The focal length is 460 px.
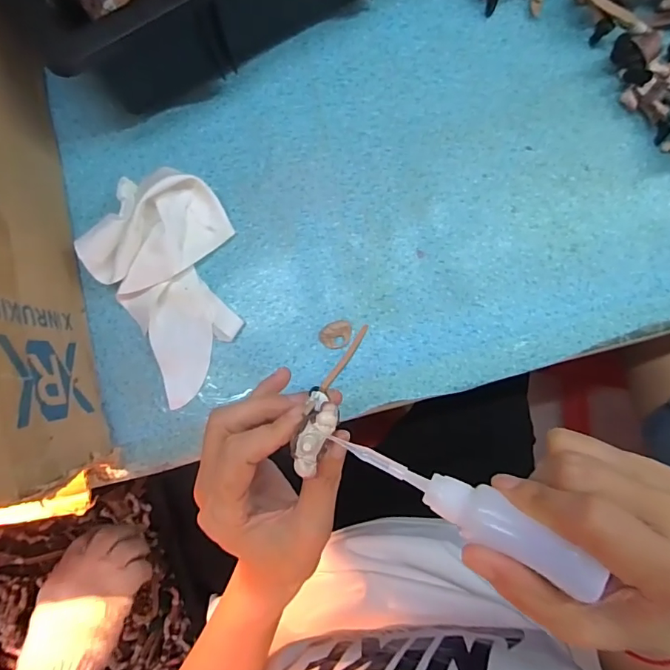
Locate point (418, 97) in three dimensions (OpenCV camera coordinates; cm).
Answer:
(6.5, -18.6, 36.2)

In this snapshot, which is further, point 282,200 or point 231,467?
point 282,200

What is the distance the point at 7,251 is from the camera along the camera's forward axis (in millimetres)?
264

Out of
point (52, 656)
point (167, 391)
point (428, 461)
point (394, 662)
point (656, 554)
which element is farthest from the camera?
point (428, 461)

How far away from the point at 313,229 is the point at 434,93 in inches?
5.64

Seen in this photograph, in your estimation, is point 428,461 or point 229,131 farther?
point 428,461

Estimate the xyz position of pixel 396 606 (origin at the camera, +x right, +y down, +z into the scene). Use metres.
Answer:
(0.052, 0.229, 0.392)

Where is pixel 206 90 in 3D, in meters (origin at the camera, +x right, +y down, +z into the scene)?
(-0.101, -0.192, 0.364)

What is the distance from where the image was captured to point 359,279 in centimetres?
35.4

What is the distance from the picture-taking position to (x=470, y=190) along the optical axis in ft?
1.182

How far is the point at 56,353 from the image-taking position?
296mm

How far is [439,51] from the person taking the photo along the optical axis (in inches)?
14.29

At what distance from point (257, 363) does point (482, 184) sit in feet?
0.730

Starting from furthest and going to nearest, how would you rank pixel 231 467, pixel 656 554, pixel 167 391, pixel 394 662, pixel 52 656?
1. pixel 52 656
2. pixel 167 391
3. pixel 394 662
4. pixel 231 467
5. pixel 656 554

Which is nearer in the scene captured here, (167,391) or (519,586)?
(519,586)

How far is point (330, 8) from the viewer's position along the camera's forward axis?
1.346ft

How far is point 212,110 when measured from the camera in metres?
0.362

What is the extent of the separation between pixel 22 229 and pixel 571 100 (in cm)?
40.4

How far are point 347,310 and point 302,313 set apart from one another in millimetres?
34

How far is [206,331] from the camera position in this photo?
0.344 m

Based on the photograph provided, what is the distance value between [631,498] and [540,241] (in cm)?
24.1

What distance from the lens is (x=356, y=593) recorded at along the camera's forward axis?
393 millimetres

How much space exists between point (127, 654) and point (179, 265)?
488mm
